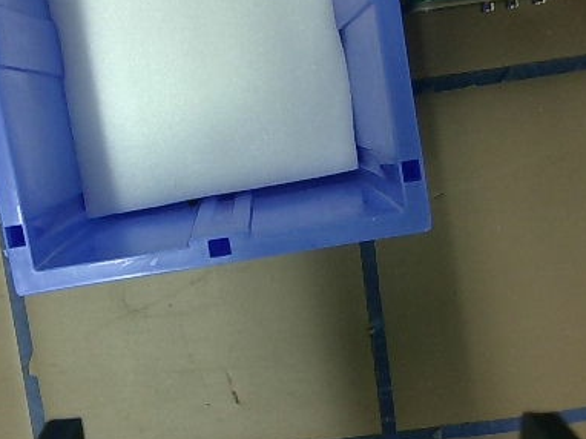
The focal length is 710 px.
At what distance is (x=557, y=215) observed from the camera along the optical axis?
1.671 feet

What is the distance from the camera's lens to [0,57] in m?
0.357

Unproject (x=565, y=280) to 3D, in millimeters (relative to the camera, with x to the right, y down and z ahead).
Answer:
(192, 42, 519)

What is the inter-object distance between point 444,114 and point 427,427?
0.751 feet

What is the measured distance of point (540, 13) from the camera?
480 millimetres

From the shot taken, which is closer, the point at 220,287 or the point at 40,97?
the point at 40,97

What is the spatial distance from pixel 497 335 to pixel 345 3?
10.42 inches

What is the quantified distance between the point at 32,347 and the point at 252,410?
0.166 metres

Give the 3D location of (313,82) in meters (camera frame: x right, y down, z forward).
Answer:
(0.013, -0.088, 0.451)

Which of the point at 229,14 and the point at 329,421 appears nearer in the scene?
the point at 229,14

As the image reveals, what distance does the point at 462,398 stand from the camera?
1.752 feet

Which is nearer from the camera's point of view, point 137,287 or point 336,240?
point 336,240

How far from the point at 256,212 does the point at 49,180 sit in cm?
12.2

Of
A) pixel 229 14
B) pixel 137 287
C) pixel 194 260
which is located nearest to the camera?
pixel 194 260

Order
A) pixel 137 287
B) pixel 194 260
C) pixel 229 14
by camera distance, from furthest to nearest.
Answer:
pixel 137 287
pixel 229 14
pixel 194 260

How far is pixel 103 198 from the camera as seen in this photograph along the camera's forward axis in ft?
1.502

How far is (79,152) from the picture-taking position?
45.1 cm

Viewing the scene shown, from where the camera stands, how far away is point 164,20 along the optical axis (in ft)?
1.437

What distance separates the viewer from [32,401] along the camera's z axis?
1.702ft

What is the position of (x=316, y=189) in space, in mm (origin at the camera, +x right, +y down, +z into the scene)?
(15, -19, 454)

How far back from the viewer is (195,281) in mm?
506

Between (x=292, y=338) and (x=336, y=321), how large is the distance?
3.4 cm

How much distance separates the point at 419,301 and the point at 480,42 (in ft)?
0.607
